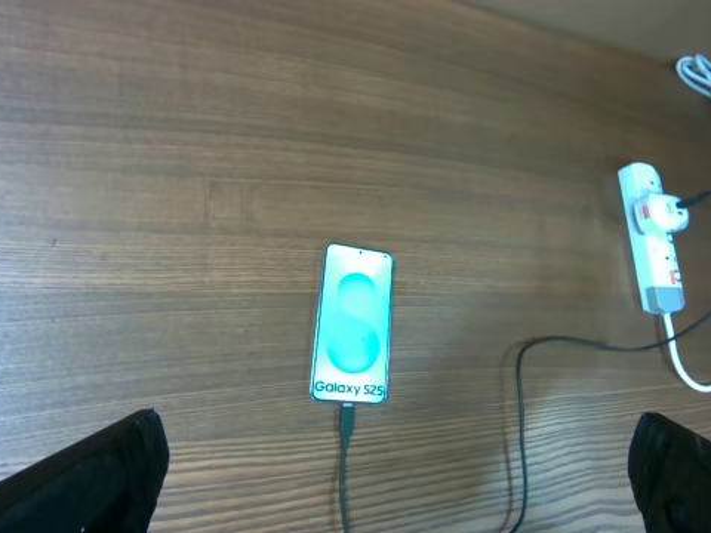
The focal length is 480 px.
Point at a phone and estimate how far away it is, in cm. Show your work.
Location: (353, 323)
Edges: (348, 402), (356, 248)
Apparent span = √((356 - 348)² + (402 - 248)²) = 154 px
Actual span ≈ 14.2 cm
Depth = focal length · actual span / apparent span = 480 · 14.2 / 154 = 44.3 cm
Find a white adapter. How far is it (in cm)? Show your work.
Location: (656, 216)
Edges: (648, 165), (672, 311)
Apparent span = √((672 - 648)² + (311 - 165)²) = 148 px
Actual span ≈ 20.1 cm
Depth = focal length · actual span / apparent span = 480 · 20.1 / 148 = 65.2 cm
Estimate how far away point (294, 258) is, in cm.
44.4
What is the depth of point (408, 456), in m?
0.443
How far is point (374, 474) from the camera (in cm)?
42.5
